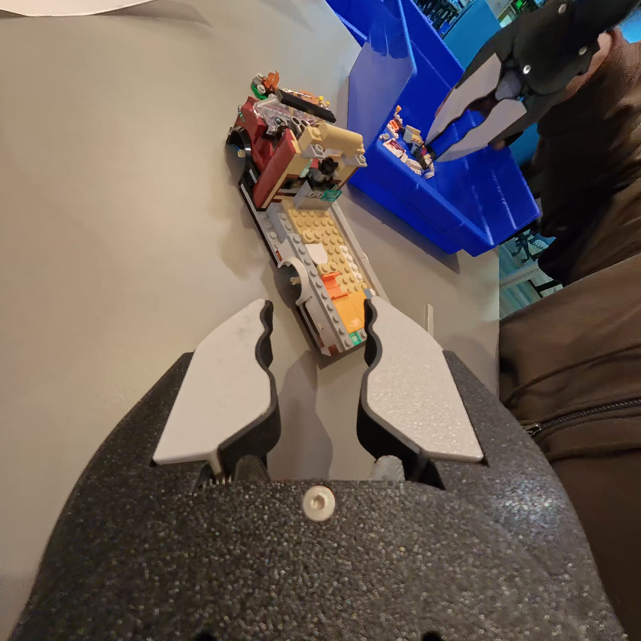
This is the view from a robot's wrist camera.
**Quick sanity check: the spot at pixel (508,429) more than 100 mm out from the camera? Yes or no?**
no

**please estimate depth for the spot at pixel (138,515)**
51 mm

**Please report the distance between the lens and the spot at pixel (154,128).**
172 mm

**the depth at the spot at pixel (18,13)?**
148 mm

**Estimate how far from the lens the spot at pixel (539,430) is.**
250 mm

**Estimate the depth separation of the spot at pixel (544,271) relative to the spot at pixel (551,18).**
197 mm

